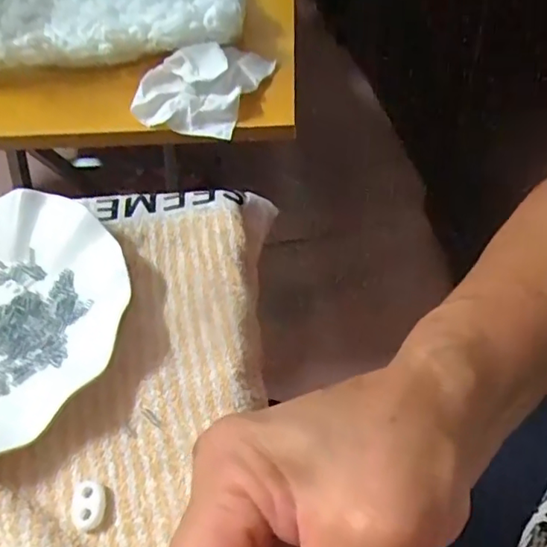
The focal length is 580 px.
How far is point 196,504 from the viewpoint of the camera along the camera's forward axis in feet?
0.520

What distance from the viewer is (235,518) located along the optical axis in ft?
0.508

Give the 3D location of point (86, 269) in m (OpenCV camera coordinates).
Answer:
(-0.114, -0.002, 0.354)

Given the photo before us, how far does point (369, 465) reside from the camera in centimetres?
15.0

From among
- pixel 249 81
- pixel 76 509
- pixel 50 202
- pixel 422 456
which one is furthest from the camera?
pixel 249 81

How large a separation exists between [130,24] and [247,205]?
0.211 metres

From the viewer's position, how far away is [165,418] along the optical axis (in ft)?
1.003

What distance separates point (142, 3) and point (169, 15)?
0.135 ft

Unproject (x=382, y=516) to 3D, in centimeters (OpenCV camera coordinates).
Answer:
(2.7, 6.0, 14.3)

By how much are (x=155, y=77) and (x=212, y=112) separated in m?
0.064

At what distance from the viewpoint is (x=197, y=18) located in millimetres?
485

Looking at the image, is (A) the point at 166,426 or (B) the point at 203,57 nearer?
(A) the point at 166,426

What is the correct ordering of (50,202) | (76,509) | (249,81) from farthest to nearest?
(249,81) > (50,202) > (76,509)

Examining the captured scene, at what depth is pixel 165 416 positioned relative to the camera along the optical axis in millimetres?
306

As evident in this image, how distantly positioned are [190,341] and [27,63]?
12.32 inches

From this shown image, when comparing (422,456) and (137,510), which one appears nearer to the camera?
(422,456)

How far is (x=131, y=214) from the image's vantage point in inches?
15.79

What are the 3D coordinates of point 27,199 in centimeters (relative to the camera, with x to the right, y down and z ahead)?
(-16.3, -4.9, 38.5)

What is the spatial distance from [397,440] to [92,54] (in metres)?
0.457

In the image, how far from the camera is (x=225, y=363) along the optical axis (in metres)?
0.325

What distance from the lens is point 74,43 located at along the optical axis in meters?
0.500

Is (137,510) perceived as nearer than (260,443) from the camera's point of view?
No

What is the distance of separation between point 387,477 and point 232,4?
43.9cm
